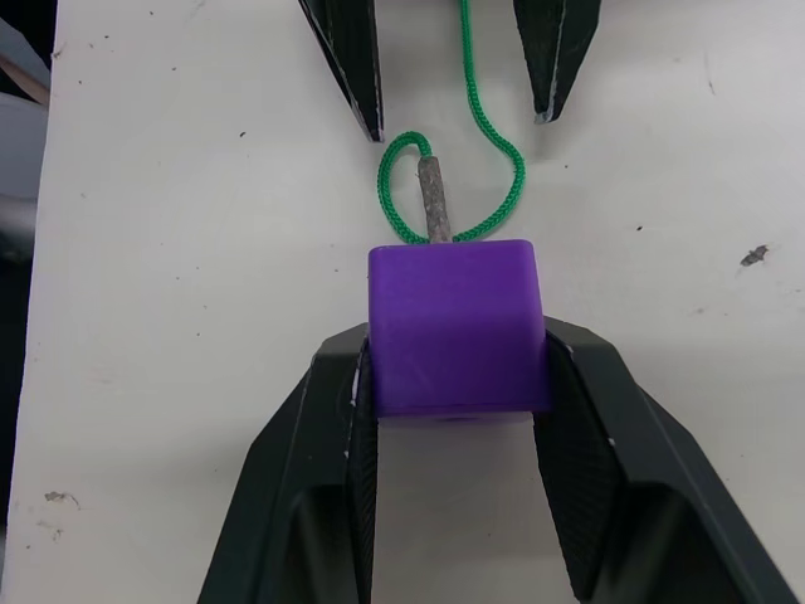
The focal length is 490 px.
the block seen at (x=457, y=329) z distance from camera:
3 in
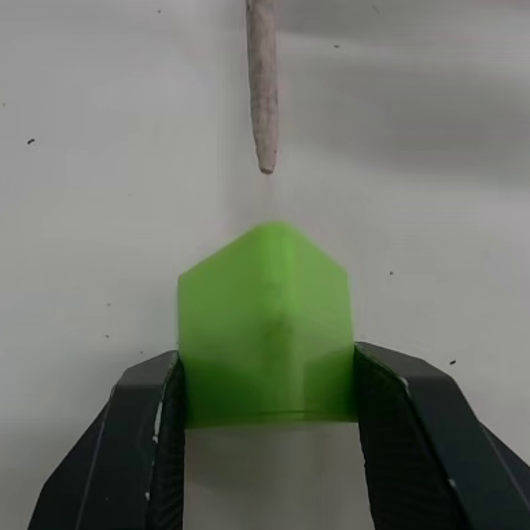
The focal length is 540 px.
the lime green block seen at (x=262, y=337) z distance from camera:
3 in
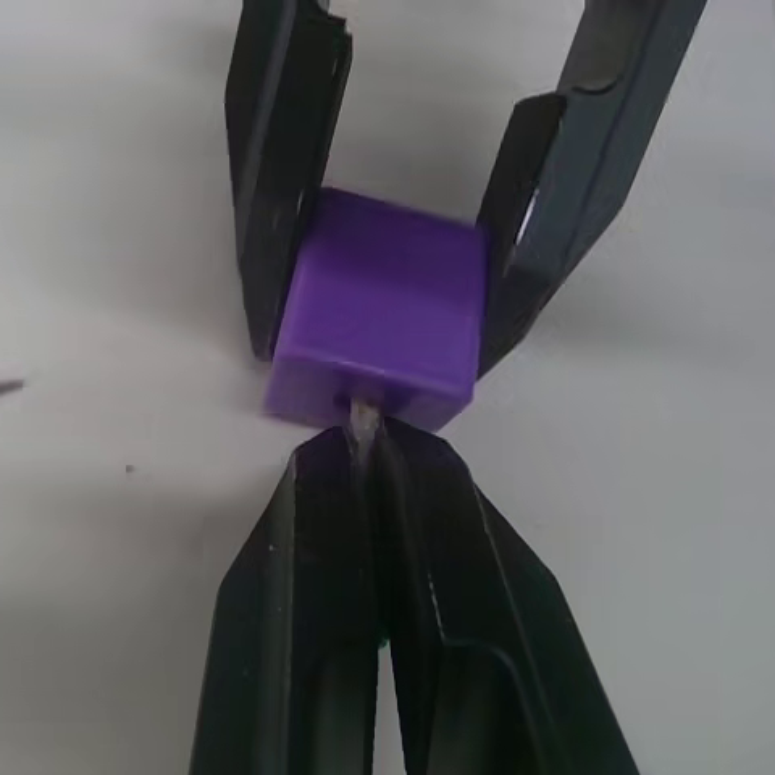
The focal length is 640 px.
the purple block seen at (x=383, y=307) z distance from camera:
4 in
